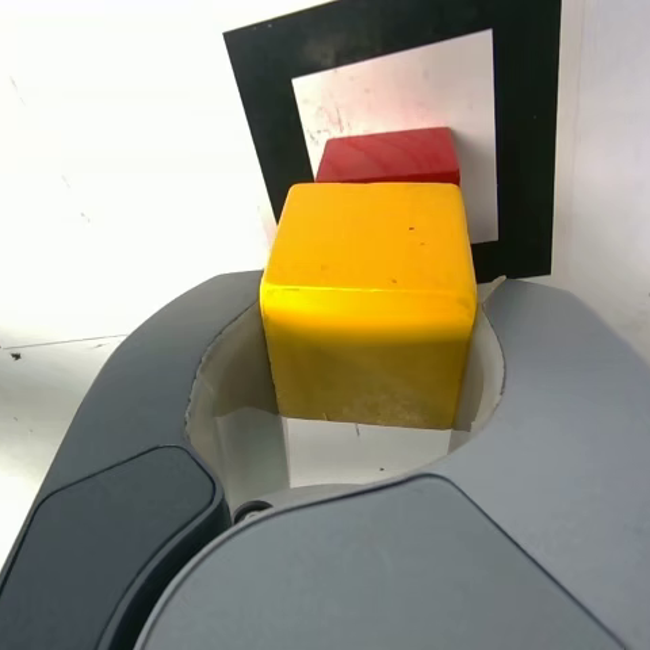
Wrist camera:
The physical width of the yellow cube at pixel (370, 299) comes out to 4.0 cm.
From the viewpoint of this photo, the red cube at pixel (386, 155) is 16.0 cm away.
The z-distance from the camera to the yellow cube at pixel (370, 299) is 9.6 cm.
